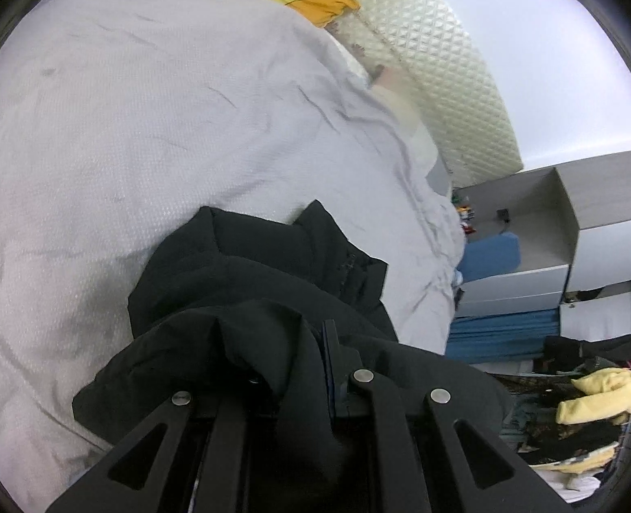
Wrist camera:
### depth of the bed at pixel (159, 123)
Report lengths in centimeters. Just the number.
27.2

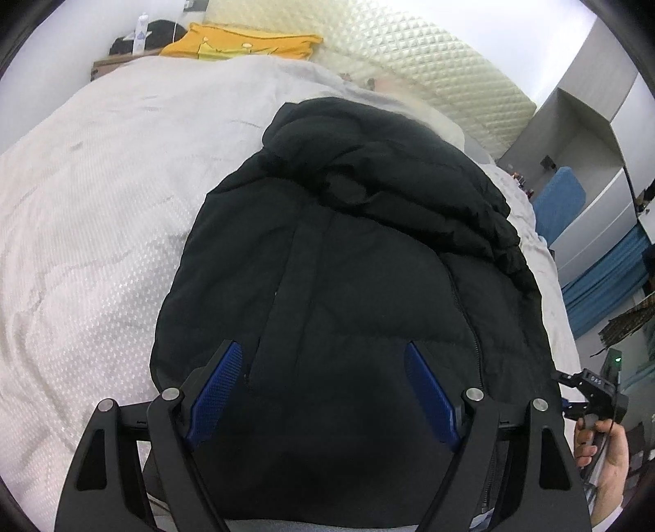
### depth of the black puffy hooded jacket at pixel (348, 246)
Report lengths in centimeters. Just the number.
24.6

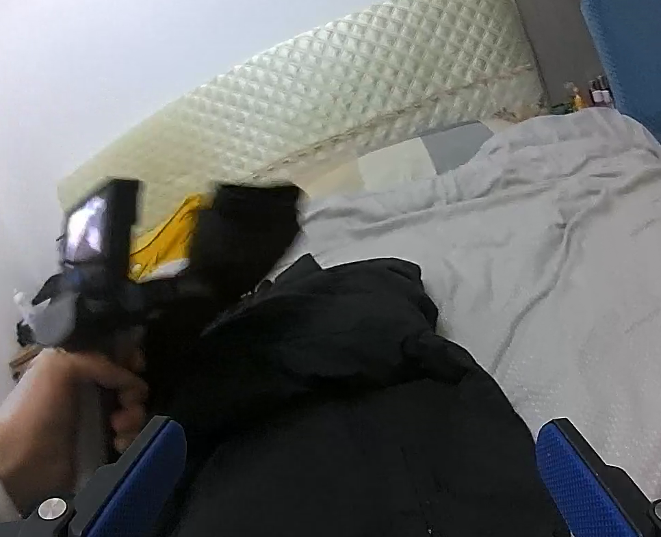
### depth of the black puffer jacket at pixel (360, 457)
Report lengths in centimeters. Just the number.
29.1

